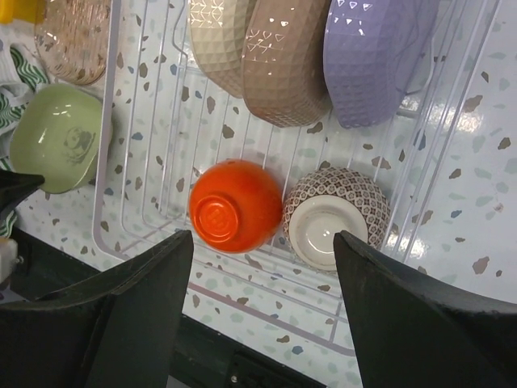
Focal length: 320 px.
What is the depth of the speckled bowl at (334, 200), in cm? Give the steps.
Actual span ≈ 10.2 cm
Opposite edges: (288, 239), (381, 191)
Apparent span = √((381 - 288)² + (239 - 191)²) = 105 px
Depth = focal length × actual span / apparent span = 320 × 10.2 / 105 = 31.1 cm
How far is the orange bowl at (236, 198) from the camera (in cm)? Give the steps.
Actual span ≈ 10.1 cm
Opposite edges: (235, 160), (235, 252)
Apparent span = 252 - 160 = 92 px
Depth = focal length × actual span / apparent span = 320 × 10.1 / 92 = 35.1 cm
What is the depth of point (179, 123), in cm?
41.7
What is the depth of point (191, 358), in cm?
47.5
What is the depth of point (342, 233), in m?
0.14
